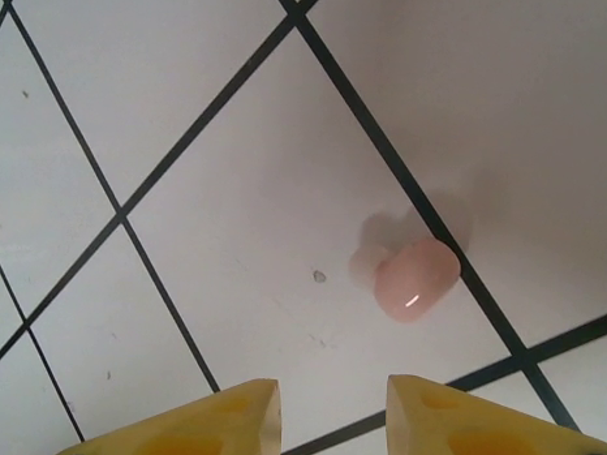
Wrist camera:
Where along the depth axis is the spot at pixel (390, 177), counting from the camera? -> ~125 mm.
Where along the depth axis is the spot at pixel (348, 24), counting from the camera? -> ~123 mm.
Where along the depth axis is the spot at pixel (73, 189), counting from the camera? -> ~203 mm.
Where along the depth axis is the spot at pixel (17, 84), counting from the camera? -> ~211 mm.
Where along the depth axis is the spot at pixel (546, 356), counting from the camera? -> ~111 mm.
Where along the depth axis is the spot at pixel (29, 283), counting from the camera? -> ~237 mm.
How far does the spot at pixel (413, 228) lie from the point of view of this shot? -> ~123 mm.
